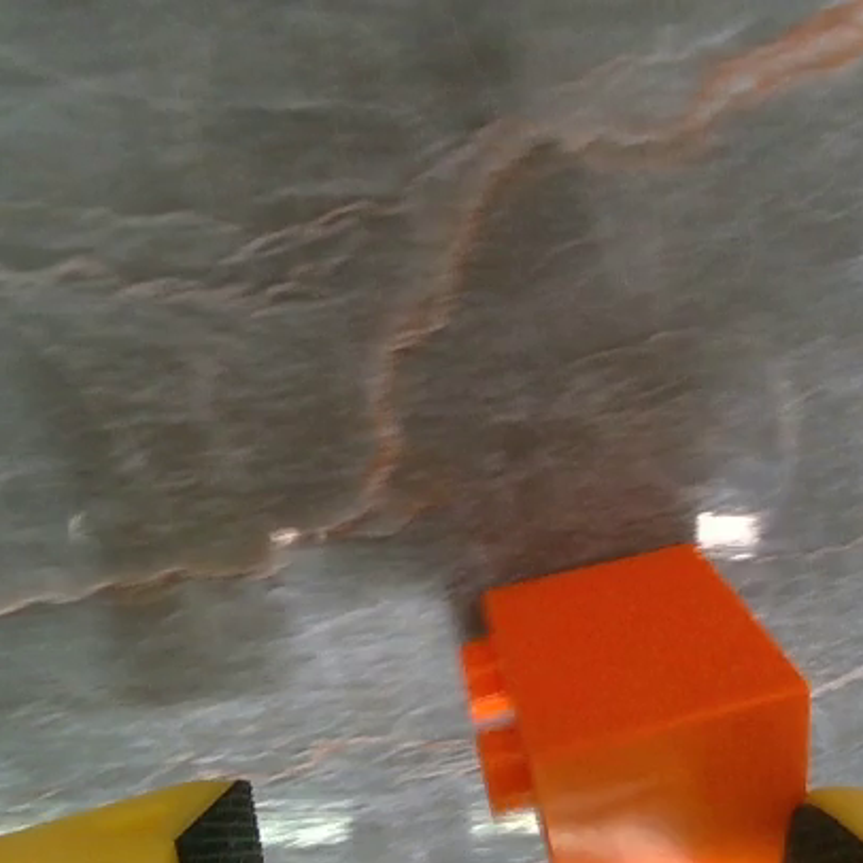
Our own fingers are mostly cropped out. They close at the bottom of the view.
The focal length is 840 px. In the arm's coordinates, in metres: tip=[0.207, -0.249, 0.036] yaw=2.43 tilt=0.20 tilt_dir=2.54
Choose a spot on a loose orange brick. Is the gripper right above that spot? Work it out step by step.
Loose orange brick: pixel (640, 713)
Going straight down, the gripper lands at: (523, 821)
Gap right in the image ≈ 0.011 m
Gap up in the image ≈ 0.018 m
Image right, in the arm's axes = (cos(yaw), sin(yaw)) = (cos(2.43), sin(2.43)) = (-0.757, 0.653)
Image up, in the arm's axes = (-sin(yaw), cos(yaw)) = (-0.653, -0.757)
Move = gap right * image right + gap up * image up = 0.011 * (-0.757, 0.653) + 0.018 * (-0.653, -0.757) = (-0.020, -0.006) m
Goal = tip + move = (0.207, -0.249) + (-0.020, -0.006) = (0.187, -0.255) m
Distance to move = sqrt((-0.020)^2 + (-0.006)^2) = 0.021 m
Lined up (within 0.02 m)? 0.021 >= 0.02, so no
